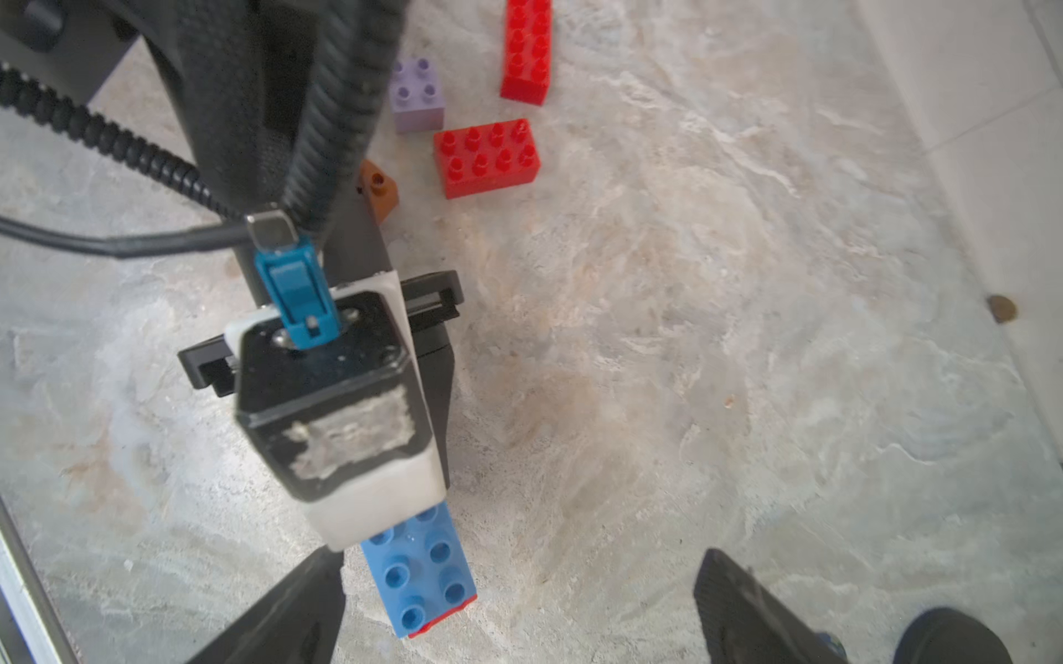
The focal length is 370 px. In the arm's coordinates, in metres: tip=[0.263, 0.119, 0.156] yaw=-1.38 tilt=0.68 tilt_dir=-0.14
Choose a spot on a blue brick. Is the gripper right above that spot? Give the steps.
Blue brick: at (415, 556)
Where the gripper would land: (458, 478)
Offset right in the image ≈ -0.025 m
Offset up in the image ≈ -0.023 m
Image right, in the arm's axes = (cos(yaw), sin(yaw)) = (cos(-1.38), sin(-1.38)) = (0.190, -0.982)
Image up, in the arm's axes = (-sin(yaw), cos(yaw)) = (0.982, 0.190)
Move = offset right × image right + offset up × image up = -0.025 × (0.190, -0.982) + (-0.023) × (0.982, 0.190) = (-0.027, 0.020) m
New position = tip + move = (0.263, 0.119) + (-0.027, 0.020) = (0.236, 0.139) m
Distance to move = √((-0.027)² + 0.020²) = 0.034 m
Lined up (within 0.02 m)? 0.034 ≥ 0.02, so no
